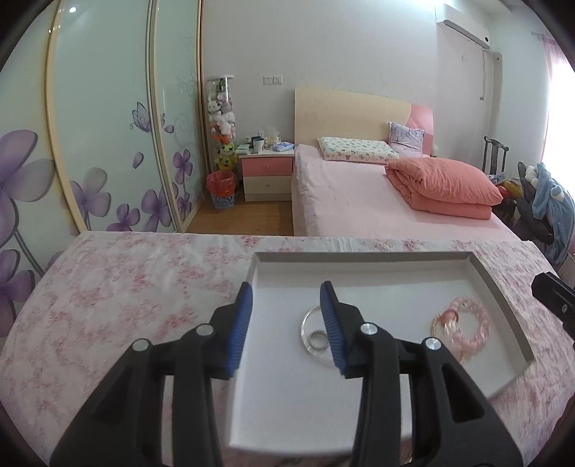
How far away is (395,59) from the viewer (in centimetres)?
146.4

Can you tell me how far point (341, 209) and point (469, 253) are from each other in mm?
790

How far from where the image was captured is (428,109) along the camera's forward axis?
5.557ft

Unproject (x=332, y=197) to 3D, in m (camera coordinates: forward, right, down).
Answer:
(1.126, 0.239, -0.191)

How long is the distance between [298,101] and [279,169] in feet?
2.23

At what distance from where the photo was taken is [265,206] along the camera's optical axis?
1936mm

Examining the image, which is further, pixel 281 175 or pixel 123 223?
pixel 281 175

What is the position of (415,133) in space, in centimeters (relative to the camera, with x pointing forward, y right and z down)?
(174.9, 127.1, -99.9)

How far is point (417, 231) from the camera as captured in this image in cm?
89.8

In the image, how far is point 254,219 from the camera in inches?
70.02

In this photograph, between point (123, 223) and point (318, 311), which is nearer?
point (318, 311)

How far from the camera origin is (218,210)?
1894mm

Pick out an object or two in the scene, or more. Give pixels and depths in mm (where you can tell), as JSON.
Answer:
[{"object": "bed", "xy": [377, 205], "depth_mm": 1082}, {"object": "clear glass bangle", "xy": [312, 341]}, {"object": "nightstand", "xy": [266, 172], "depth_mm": 1845}, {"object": "floral cloth", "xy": [118, 287], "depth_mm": 236}, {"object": "thin pearl bracelet", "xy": [436, 325]}, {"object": "pink bead bracelet", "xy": [474, 325]}]

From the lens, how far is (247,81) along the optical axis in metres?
1.67

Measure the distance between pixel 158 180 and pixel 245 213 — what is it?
800 millimetres

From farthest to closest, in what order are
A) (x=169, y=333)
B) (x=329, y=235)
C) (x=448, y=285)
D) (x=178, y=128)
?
(x=178, y=128) → (x=329, y=235) → (x=448, y=285) → (x=169, y=333)

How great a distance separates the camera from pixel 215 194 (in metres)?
1.83

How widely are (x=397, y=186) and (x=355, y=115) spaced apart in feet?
3.21
